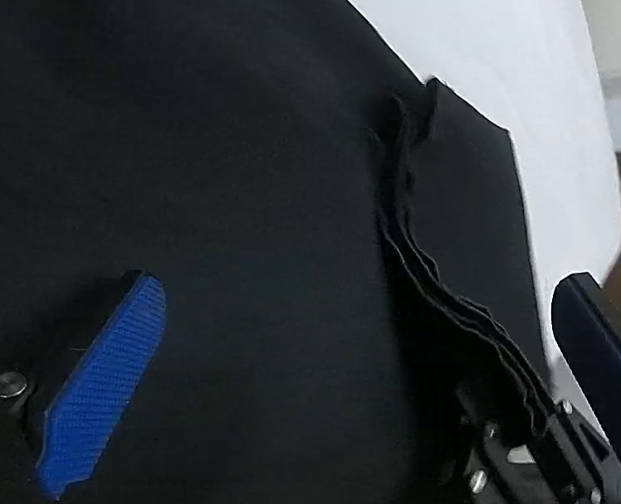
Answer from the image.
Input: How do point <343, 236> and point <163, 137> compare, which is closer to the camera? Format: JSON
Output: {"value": "point <163, 137>"}
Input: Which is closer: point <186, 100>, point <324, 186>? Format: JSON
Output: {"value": "point <186, 100>"}
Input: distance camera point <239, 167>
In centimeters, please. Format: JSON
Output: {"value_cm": 17.4}
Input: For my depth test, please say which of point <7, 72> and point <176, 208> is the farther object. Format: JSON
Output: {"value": "point <176, 208>"}
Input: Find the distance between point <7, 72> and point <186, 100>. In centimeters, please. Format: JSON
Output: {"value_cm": 6.0}
